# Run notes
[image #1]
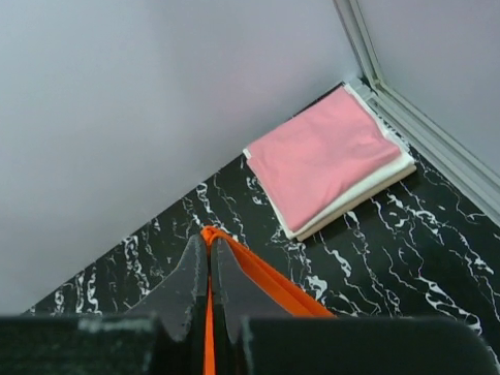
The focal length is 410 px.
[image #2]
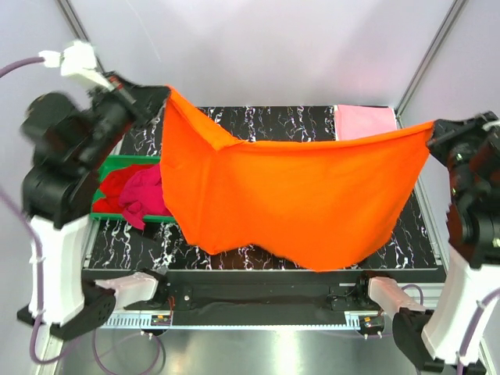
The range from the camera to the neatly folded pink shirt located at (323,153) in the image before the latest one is 697 mm.
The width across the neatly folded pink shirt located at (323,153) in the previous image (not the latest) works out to 220 mm.
